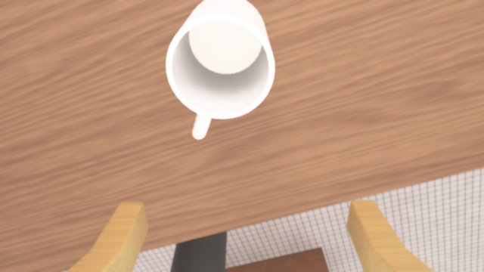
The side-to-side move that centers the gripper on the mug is 21 millimeters to the left.
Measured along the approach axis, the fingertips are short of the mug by 178 millimeters.
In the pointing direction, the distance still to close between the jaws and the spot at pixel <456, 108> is 186 millimeters.
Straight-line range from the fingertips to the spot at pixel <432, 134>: 270 millimeters.
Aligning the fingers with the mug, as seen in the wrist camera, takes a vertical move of 13 millimeters up.
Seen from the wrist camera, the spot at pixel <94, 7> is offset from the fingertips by 121 millimeters to the left.
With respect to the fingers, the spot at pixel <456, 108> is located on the right.
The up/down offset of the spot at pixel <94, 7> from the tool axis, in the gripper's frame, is 56 millimeters up.
